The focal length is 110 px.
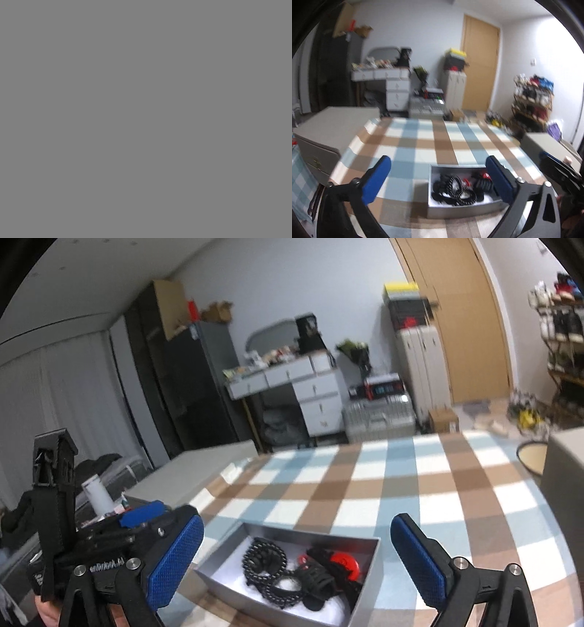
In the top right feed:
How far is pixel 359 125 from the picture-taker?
349 millimetres

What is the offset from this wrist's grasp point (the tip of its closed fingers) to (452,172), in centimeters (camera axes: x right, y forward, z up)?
(3.1, 9.6, -6.8)

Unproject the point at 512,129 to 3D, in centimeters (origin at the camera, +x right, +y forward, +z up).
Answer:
(119.0, 153.4, -7.5)

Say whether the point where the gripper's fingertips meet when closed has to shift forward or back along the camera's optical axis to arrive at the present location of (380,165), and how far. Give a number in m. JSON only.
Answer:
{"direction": "back", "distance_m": 0.045}

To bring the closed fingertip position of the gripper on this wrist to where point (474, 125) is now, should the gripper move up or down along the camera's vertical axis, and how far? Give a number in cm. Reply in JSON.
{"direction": "up", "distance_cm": 3.1}

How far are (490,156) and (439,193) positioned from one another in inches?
6.33

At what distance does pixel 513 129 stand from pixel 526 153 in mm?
1310

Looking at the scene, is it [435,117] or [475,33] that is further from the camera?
[475,33]

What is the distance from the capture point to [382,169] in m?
0.086

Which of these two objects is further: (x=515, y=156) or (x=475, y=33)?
(x=475, y=33)

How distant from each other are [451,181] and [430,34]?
7.201 feet

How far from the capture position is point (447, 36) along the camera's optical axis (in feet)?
5.246

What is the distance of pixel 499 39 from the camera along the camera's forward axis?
5.526 feet

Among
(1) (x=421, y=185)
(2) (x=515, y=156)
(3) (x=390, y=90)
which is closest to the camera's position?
(1) (x=421, y=185)

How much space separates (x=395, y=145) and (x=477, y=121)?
1.609 m

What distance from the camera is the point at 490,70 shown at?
2017 millimetres

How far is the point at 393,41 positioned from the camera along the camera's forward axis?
1477mm

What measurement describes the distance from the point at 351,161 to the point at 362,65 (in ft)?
6.142

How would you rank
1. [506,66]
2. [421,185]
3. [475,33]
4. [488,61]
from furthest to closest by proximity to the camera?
[488,61] > [506,66] > [475,33] > [421,185]

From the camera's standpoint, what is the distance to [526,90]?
1.121 metres

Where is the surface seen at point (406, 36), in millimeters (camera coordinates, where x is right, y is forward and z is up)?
(-574, 1484, 1562)

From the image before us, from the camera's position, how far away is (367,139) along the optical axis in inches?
14.06

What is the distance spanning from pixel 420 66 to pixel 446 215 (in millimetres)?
1807

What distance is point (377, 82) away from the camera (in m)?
1.696

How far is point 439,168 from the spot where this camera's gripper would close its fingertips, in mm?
103

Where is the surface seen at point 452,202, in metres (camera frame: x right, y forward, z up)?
(0.030, 0.192, -0.160)

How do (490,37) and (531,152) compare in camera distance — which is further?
(490,37)
